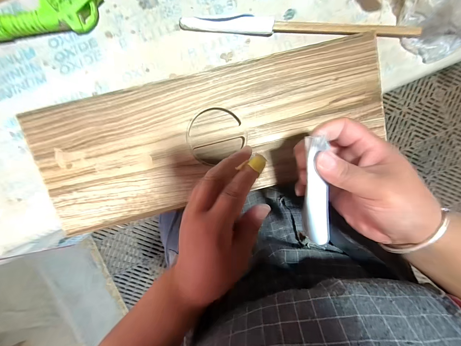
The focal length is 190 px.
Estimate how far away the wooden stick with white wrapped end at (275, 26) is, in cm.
24.2
